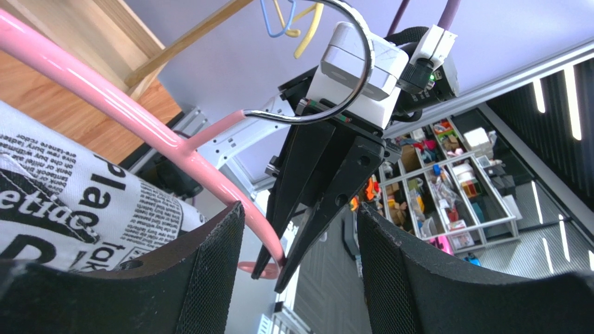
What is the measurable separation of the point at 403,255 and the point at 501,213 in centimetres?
470.3

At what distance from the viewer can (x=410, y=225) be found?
4.371m

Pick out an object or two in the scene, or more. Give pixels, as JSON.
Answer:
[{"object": "cloth", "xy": [69, 202]}, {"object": "pink bar", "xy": [139, 125]}]

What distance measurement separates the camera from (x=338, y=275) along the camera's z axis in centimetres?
326.2

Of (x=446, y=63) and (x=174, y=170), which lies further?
(x=174, y=170)

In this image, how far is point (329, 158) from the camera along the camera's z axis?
21.3cm

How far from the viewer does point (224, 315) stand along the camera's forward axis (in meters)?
0.112

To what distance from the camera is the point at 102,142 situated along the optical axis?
21.56 inches

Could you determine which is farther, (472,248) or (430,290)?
(472,248)

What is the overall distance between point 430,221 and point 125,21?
14.549 feet

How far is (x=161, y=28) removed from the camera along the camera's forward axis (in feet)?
2.346

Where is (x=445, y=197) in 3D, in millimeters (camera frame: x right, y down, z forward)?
(2148, 409, 4474)

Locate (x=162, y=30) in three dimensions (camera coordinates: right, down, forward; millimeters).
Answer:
(-334, -334, 718)

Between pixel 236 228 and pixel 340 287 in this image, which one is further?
pixel 340 287

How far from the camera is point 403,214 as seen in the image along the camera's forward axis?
4489 millimetres

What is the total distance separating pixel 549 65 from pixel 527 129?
4.660 meters

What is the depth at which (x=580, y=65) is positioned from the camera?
9.471 feet

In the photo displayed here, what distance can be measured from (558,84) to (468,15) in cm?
376.3
